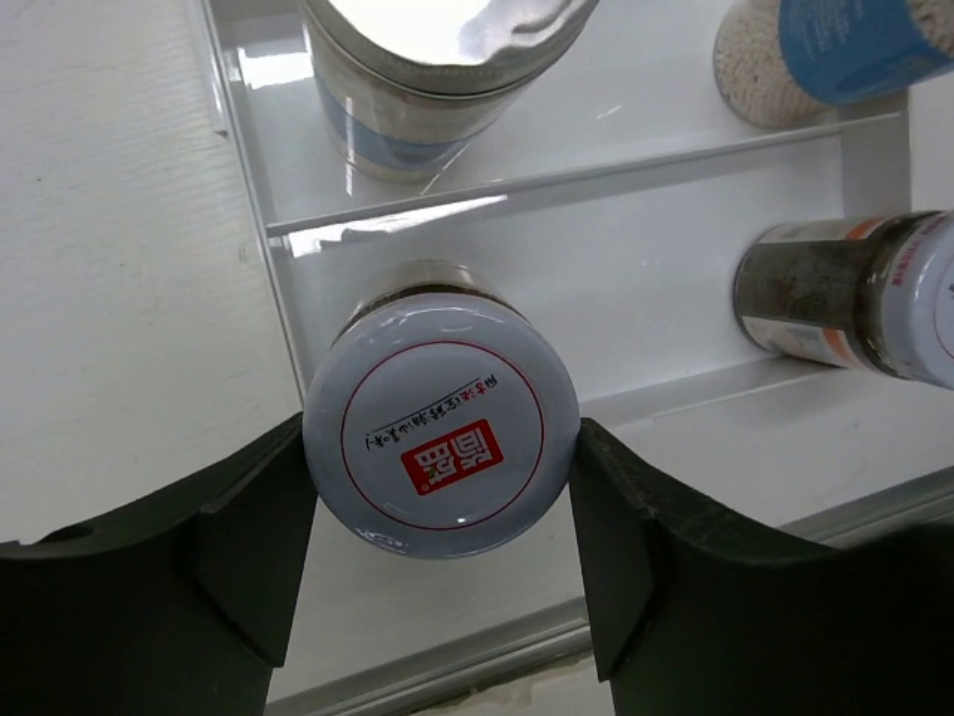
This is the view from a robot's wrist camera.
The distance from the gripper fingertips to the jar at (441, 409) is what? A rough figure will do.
About 0.03 meters
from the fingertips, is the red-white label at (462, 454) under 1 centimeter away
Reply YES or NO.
NO
